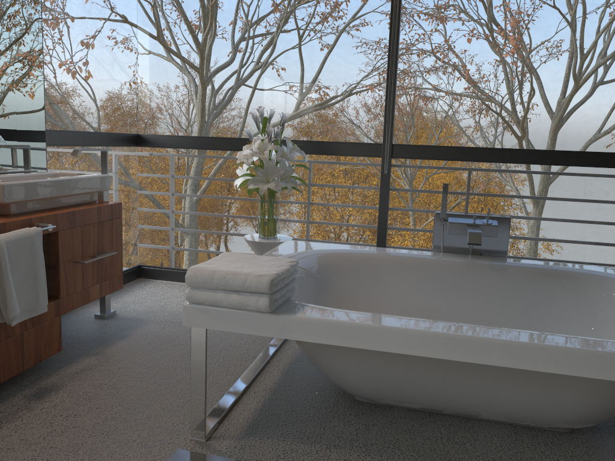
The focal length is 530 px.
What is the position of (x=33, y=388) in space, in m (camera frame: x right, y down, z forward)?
(-1.15, 0.69, 2.23)

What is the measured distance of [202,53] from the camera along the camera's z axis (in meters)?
14.6

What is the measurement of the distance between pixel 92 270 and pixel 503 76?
12.9 ft

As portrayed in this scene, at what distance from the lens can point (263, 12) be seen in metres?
5.71

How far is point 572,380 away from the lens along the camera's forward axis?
70.4 inches

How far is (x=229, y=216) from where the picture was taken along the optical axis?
26.5 ft

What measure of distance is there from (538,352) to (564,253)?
11.6 feet

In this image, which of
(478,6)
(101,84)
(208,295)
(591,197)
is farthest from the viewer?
(101,84)

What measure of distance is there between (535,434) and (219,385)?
1.30 metres

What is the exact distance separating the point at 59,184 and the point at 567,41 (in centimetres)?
443

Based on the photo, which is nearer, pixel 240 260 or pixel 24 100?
pixel 240 260

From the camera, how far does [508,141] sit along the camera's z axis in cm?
488

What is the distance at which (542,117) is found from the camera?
15.8 feet

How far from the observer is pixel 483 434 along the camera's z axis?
2015 millimetres

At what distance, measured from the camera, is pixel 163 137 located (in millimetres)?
3844

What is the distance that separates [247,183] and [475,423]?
1.72 metres

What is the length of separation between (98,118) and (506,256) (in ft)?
45.3

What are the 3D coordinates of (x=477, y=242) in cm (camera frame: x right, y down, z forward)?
(84, 9, 264)

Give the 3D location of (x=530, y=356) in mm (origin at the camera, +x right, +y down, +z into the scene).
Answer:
(663, 391, 1582)

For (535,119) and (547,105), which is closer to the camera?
(535,119)

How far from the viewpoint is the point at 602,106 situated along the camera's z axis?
4647 millimetres

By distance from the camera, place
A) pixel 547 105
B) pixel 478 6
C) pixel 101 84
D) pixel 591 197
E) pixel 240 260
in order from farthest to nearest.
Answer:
1. pixel 547 105
2. pixel 101 84
3. pixel 478 6
4. pixel 591 197
5. pixel 240 260

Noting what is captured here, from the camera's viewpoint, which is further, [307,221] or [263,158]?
[307,221]
